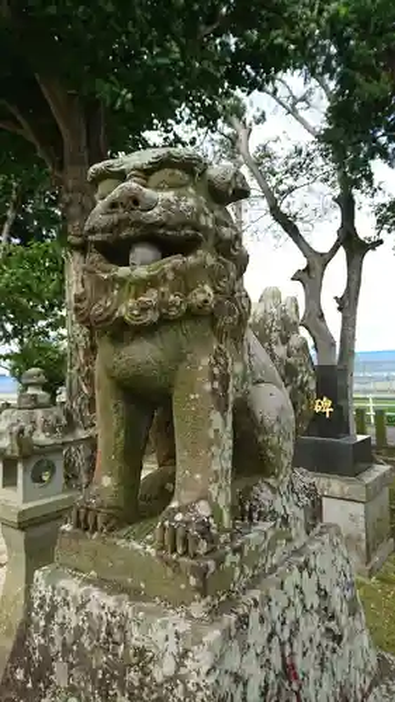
Before I do anything, I need to know how wide the stone komainu statue seen at (180, 354) is. Answer in m. Answer in JSON.
=> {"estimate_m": 0.47}
The length of the stone komainu statue seen at (180, 354) is what? Answer in m. Answer in JSON.
=> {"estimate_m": 0.91}
